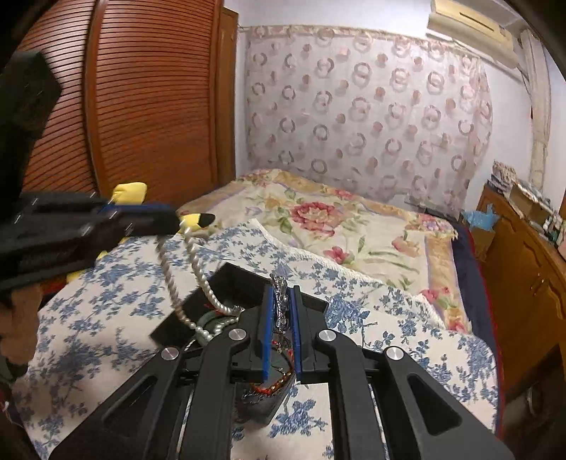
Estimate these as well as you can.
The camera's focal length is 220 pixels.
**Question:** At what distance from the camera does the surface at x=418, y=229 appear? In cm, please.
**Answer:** Roughly 97.4 centimetres.

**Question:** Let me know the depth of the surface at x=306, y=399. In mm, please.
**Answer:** Roughly 172 millimetres.

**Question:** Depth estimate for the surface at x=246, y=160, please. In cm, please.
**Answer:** Roughly 222.1 centimetres.

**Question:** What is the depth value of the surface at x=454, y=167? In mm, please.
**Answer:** Roughly 1349 millimetres.

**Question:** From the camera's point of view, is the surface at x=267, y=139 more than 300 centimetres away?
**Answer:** No.

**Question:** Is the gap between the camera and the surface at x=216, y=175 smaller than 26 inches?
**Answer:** No.

